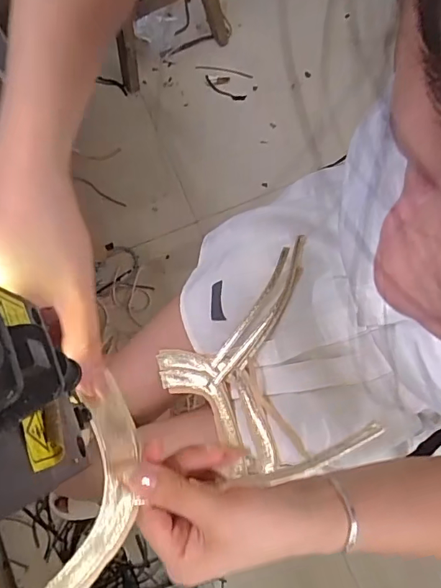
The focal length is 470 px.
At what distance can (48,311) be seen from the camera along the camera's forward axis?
0.816 feet

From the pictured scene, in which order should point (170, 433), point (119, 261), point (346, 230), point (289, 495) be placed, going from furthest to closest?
1. point (119, 261)
2. point (170, 433)
3. point (346, 230)
4. point (289, 495)

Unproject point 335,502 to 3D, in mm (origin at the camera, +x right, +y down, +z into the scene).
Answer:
(81, 147, 329)

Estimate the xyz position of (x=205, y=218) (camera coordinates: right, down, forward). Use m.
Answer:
(-0.039, -0.201, 1.255)

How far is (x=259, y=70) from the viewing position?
4.505 feet

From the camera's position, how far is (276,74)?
136.3 centimetres

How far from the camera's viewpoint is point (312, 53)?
1375mm

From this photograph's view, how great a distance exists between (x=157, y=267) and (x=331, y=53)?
0.791 meters

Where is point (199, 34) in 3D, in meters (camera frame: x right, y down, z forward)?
(-0.063, -0.761, 1.396)

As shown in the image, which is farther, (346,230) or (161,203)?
(161,203)

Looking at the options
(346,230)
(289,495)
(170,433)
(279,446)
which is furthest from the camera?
(170,433)

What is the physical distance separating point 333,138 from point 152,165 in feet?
1.648

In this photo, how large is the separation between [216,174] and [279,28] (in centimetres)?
50.1

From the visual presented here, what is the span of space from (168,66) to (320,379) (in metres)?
1.117

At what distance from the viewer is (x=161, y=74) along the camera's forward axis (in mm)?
1335

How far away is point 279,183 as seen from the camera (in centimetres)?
127.7

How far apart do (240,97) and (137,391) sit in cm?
99.9

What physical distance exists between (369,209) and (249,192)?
94.8 centimetres

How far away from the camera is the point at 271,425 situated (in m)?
0.561

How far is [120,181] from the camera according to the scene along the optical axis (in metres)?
1.251

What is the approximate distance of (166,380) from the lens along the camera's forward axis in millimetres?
618

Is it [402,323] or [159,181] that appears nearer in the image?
[402,323]

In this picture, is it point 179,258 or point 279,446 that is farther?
point 179,258
